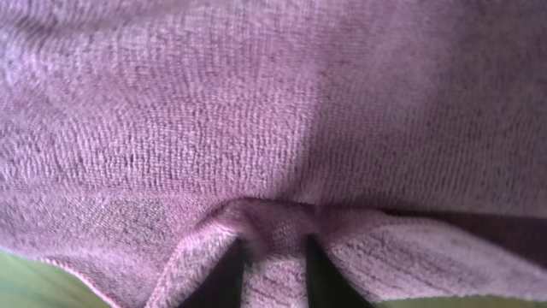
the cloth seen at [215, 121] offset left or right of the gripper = left: 0.02 meters
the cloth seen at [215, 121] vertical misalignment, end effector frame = up: 0.04 meters
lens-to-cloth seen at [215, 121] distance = 0.10 meters
